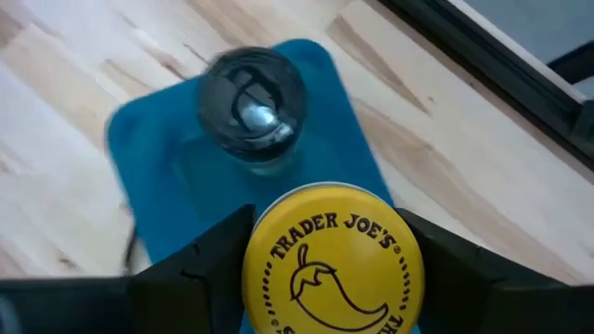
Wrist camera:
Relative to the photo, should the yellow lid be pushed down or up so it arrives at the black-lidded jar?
up
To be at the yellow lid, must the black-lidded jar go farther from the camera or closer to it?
closer
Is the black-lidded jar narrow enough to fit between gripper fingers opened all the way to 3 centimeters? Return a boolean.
false
